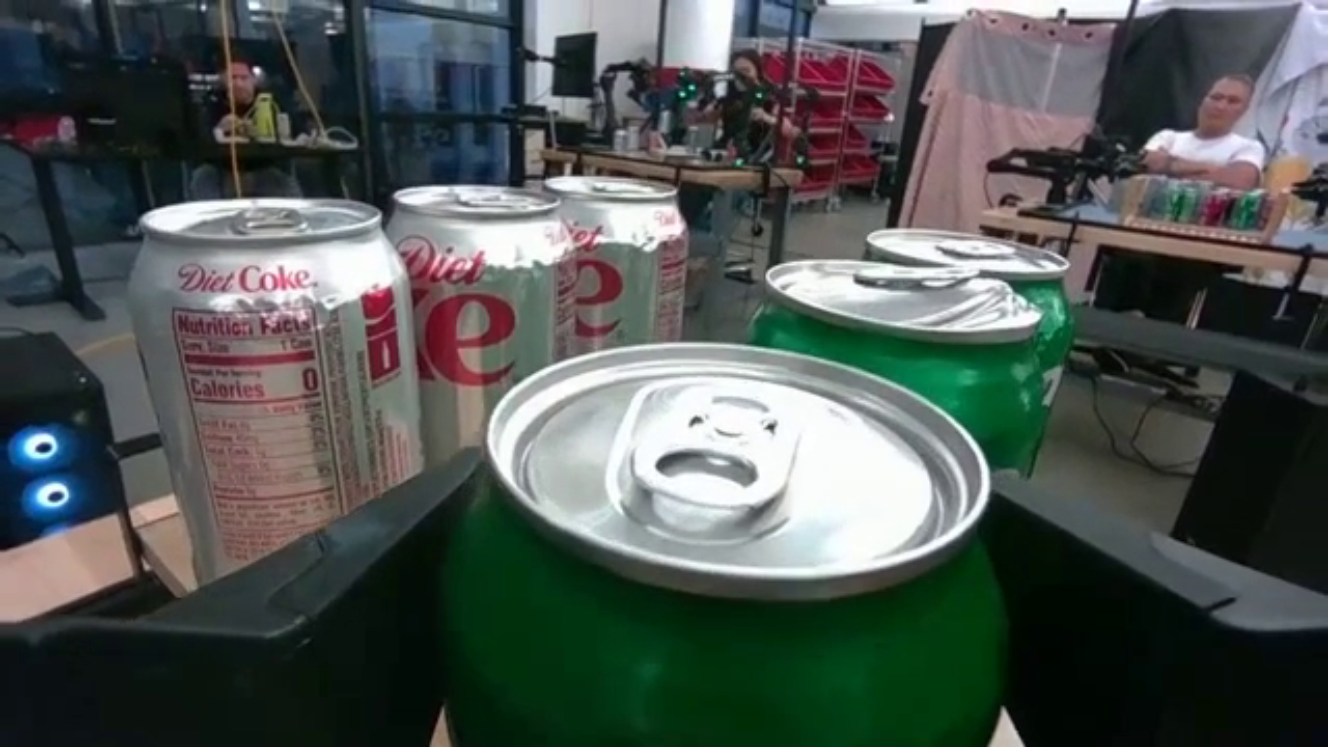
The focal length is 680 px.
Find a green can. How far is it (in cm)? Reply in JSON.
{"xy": [928, 324], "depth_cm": 12.3}
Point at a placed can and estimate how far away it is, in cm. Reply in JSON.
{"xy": [625, 225], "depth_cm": 25.1}
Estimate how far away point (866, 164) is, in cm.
581.1
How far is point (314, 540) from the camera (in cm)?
7.1
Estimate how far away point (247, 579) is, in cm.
6.3
